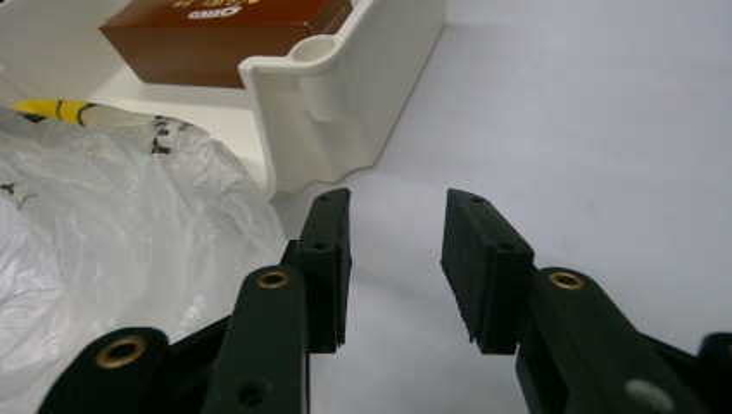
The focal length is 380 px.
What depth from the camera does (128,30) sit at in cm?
26.3

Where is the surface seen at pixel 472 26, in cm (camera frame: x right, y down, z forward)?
(7.3, -12.3, 25.5)

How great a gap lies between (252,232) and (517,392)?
0.102 meters

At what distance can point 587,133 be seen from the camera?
181mm

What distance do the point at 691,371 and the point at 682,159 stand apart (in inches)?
5.56

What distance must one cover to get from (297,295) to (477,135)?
0.157 m

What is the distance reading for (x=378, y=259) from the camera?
16.5 centimetres

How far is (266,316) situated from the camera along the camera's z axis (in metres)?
0.061

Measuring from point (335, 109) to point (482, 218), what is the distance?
0.075 m

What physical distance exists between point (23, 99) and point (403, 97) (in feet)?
0.880

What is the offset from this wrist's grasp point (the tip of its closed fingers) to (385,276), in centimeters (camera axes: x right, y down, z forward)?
(0.0, 2.3, 4.7)

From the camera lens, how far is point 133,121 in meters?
0.186

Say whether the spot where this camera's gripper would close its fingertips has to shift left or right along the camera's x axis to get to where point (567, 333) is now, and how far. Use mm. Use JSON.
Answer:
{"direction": "right", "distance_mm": 22}

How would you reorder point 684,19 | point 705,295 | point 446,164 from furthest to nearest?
point 684,19 → point 446,164 → point 705,295

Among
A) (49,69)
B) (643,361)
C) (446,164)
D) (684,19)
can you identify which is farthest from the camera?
(49,69)

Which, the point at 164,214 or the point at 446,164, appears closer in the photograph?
the point at 164,214

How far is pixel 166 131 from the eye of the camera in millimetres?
161

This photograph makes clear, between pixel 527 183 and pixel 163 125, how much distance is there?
167 mm

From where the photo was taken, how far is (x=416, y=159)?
194 mm

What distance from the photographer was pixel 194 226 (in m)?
0.131

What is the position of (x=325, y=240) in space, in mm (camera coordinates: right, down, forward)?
(-8, 7, 79)

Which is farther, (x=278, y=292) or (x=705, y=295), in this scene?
(x=705, y=295)

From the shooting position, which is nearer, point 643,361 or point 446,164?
point 643,361

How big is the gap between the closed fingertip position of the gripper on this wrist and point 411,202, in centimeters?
6.9

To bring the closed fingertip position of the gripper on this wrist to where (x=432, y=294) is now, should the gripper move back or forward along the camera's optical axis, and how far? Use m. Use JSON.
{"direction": "forward", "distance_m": 0.039}

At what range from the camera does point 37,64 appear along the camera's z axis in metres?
0.279

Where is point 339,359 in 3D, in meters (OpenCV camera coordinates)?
(-0.010, 0.059, 0.144)
